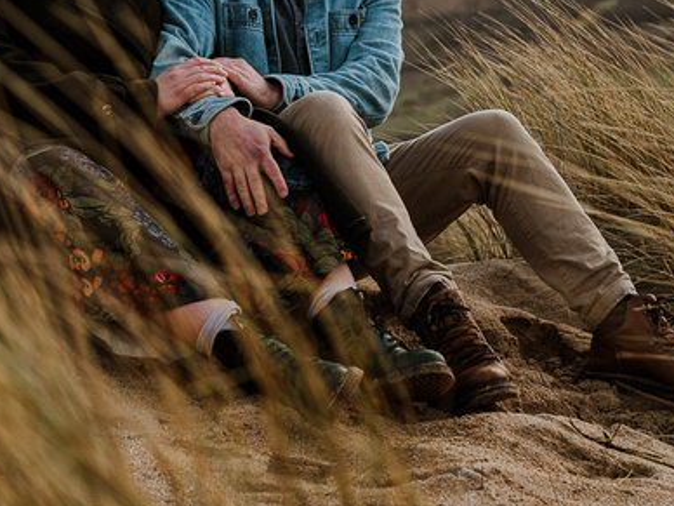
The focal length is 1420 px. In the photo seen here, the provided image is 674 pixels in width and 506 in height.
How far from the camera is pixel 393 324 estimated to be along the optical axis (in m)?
3.55

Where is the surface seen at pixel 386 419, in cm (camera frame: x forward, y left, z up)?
(270, -9, -31)

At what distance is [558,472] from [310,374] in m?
1.17

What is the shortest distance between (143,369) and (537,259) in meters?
0.87

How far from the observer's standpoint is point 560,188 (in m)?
3.16

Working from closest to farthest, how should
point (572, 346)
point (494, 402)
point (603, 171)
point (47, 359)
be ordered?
1. point (47, 359)
2. point (494, 402)
3. point (572, 346)
4. point (603, 171)

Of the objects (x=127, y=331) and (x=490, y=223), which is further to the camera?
(x=490, y=223)

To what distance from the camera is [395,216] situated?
2996 mm

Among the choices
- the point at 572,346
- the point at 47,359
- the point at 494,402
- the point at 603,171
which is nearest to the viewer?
the point at 47,359

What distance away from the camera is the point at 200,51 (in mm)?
3344

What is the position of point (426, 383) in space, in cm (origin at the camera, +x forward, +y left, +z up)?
(276, -17, -25)

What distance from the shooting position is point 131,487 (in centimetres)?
125

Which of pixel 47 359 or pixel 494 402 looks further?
pixel 494 402

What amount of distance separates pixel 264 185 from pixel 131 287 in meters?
0.34

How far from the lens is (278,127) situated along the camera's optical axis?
3.07m

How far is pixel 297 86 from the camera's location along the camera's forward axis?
10.4ft

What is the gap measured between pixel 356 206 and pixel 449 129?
1.03 feet

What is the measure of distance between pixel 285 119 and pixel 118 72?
42 cm

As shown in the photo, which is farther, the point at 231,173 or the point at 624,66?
the point at 624,66

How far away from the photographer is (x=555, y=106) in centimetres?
438

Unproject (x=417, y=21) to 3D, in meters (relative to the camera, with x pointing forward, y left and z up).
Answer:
(18.19, -1.04, 2.97)

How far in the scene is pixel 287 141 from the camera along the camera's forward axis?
3074 millimetres

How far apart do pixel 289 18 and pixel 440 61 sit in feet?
6.86
